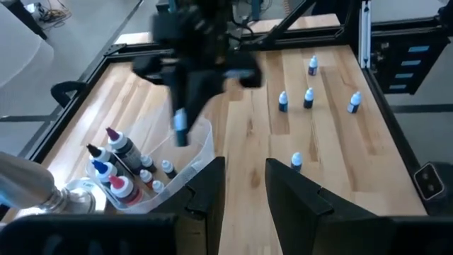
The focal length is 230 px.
Q: Where does the red nozzle at (114, 135) sit, left or right, with respect to the gripper?
A: left
Q: How far must the fingertips go to be at the bottle at (126, 151)?
A: approximately 34.4 cm
Q: Am I to the right of the white cap at (284, 98), meaning I should slide left? Answer yes or no.
A: no
Q: What is the forward (approach-axis) distance from the jaw tips to the red nozzle at (114, 135)?
A: approximately 25.6 cm
